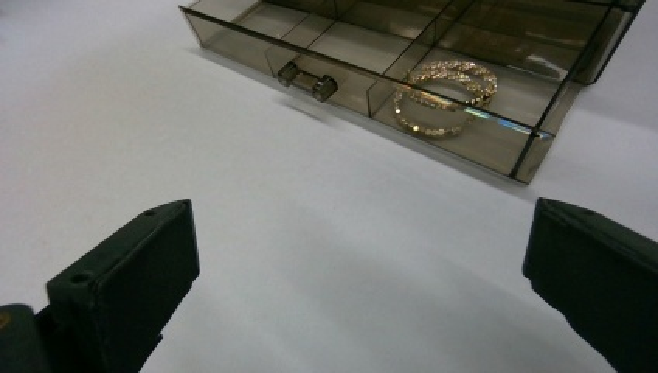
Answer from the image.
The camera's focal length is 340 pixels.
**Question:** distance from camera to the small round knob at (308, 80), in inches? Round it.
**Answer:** Somewhere near 7 in.

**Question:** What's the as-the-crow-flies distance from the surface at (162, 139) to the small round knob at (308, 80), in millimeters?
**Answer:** They're about 91 mm apart.

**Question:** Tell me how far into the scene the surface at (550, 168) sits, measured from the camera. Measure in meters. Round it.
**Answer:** Somewhere near 0.14 m.

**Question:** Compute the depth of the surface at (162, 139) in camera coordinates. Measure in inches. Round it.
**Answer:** It's 8 in away.

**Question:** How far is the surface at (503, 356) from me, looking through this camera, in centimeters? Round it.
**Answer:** Around 11 cm.

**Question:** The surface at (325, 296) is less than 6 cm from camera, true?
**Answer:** No.

